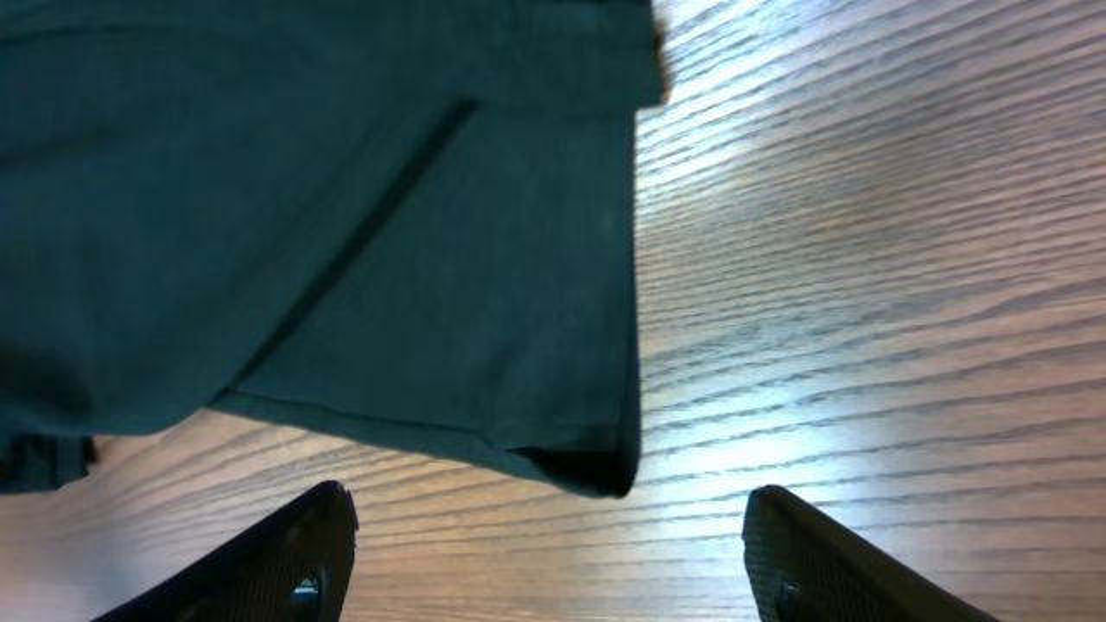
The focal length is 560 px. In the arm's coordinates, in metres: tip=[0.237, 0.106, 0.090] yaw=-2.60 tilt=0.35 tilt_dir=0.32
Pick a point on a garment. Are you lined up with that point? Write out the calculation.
Garment: at (317, 180)
Going straight down, the gripper lands at: (652, 315)
Gap right in the picture ≈ -0.128 m
Gap up in the picture ≈ 0.037 m
Picture right, in the arm's axes = (cos(yaw), sin(yaw)) = (cos(-2.60), sin(-2.60)) = (-0.857, -0.516)
Picture up, in the arm's axes = (-sin(yaw), cos(yaw)) = (0.516, -0.857)
Move = gap right × picture right + gap up × picture up = -0.128 × (-0.857, -0.516) + 0.037 × (0.516, -0.857) = (0.129, 0.034) m
New position = tip + move = (0.237, 0.106) + (0.129, 0.034) = (0.366, 0.140) m
Length of the move = √(0.129² + 0.034²) = 0.133 m
Lined up (within 0.02 m)? 0.133 ≥ 0.02, so no
